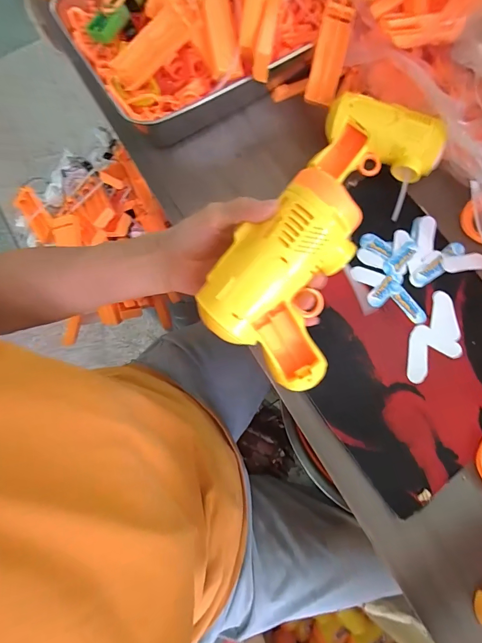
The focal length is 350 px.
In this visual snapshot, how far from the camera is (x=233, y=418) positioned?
1.682ft

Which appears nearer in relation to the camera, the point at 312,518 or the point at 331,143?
the point at 331,143

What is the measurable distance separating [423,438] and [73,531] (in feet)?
0.970

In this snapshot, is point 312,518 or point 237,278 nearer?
point 237,278

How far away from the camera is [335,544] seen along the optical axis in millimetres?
446

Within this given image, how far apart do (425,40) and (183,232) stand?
347 mm

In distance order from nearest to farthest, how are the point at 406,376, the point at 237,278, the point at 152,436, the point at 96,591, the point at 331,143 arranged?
1. the point at 96,591
2. the point at 237,278
3. the point at 152,436
4. the point at 406,376
5. the point at 331,143

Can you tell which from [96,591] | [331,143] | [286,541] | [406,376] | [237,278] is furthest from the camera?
[286,541]

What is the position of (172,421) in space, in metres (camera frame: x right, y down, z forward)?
(-0.061, 0.097, 0.353)

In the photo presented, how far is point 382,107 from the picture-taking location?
372mm

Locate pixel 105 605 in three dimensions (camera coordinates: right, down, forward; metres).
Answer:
(-0.065, 0.143, 0.187)

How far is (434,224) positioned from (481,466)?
0.261 metres

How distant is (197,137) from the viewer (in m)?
0.463

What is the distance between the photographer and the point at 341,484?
0.330 meters

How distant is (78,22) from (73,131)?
3.712ft

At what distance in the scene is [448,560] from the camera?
303mm

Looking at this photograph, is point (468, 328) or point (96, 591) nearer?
point (96, 591)

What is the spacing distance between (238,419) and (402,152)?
15.86 inches

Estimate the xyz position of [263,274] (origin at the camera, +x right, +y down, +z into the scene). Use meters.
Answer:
(0.018, -0.032, 0.248)

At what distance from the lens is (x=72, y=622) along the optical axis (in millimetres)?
173

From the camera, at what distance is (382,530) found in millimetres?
311

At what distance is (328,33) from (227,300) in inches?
14.64

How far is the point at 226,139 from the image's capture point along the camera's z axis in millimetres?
461
